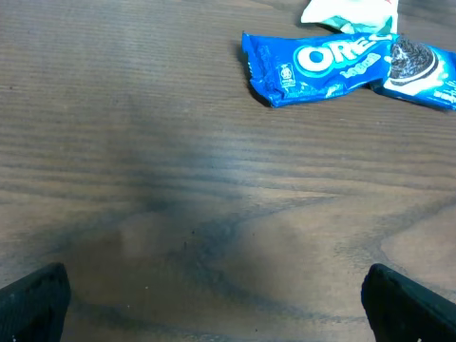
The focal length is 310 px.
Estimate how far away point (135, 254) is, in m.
0.17
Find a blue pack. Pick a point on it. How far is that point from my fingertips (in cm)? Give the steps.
Where the fingertips would meet: at (210, 280), depth ≈ 9.5 cm
Blue pack: at (308, 69), depth ≈ 21.6 cm
Forward = object depth − fingertip depth = 21.6 − 9.5 = 12.1 cm
Right of the fingertips ≈ 6.7 cm
Down from the fingertips ≈ -10.5 cm
Total distance = √(forward² + right² + down²) = √(12.1² + 6.7² + (-10.5)²) = 17.4 cm
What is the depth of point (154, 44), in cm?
23.3
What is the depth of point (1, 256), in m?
0.16
